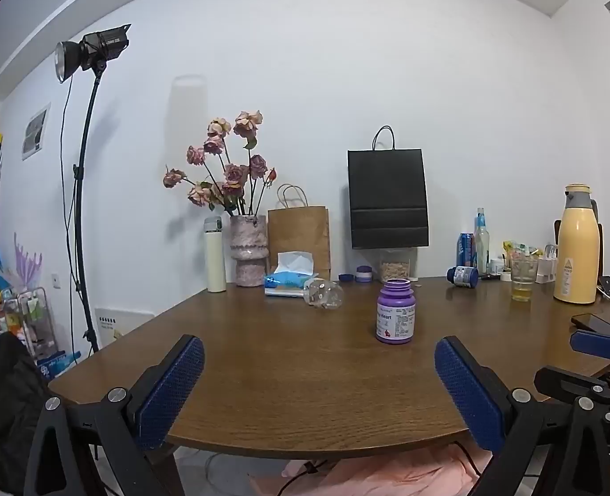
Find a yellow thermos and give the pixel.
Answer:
(579, 248)

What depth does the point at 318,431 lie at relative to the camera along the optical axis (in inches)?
8.62

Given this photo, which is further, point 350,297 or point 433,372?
point 350,297

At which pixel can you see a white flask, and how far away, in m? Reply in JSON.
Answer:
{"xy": [215, 255], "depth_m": 0.827}

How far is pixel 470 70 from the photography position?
889mm

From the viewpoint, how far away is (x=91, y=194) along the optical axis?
1043 mm

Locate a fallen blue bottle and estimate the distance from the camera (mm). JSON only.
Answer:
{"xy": [463, 276], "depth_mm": 772}

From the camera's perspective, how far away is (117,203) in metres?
1.04

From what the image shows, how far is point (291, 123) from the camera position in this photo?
0.97 m

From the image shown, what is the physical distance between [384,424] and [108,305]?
1360mm

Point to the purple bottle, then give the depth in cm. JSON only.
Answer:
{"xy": [395, 311], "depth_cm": 40.3}

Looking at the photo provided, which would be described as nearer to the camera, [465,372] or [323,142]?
[465,372]

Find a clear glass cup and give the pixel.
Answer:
[322, 294]

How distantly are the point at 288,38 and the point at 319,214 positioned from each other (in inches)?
31.94

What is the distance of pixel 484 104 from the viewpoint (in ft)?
2.95

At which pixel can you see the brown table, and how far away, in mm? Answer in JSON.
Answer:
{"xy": [276, 374], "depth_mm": 334}

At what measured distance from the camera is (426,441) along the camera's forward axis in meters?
0.19

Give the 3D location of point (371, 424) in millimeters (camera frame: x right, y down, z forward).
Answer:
(63, 172, 222)

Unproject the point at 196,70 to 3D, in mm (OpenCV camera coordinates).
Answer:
(-496, -799, 975)

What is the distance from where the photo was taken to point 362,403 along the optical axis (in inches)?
10.23

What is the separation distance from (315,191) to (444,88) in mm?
728

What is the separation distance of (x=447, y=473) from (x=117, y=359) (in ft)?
1.70

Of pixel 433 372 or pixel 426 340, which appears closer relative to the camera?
pixel 433 372
